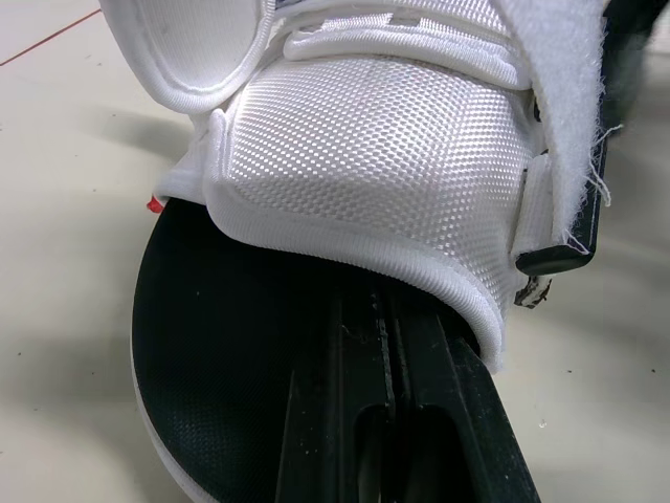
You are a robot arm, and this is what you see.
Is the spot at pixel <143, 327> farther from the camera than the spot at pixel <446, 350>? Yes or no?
Yes
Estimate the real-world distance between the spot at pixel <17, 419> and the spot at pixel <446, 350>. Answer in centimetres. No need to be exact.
Roughly 11 centimetres
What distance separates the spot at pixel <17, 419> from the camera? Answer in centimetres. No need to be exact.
Roughly 10 centimetres
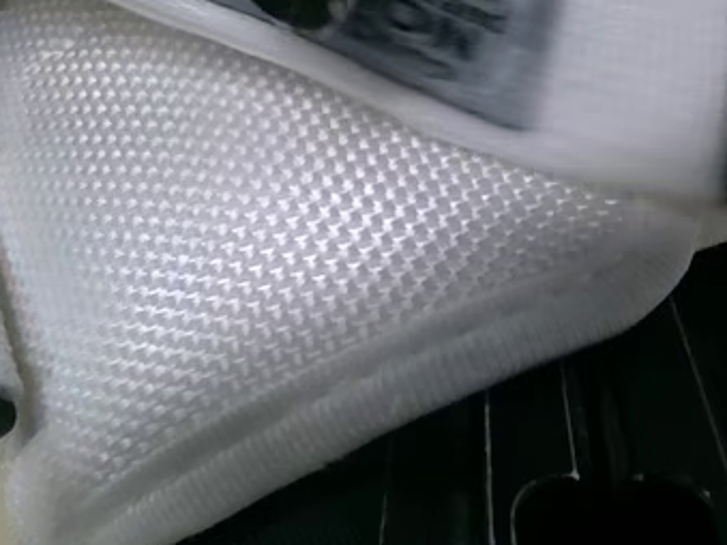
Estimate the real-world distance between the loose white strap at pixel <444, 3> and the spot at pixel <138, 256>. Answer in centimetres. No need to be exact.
Roughly 3 centimetres
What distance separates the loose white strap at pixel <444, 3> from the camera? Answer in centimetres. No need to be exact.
Roughly 6 centimetres
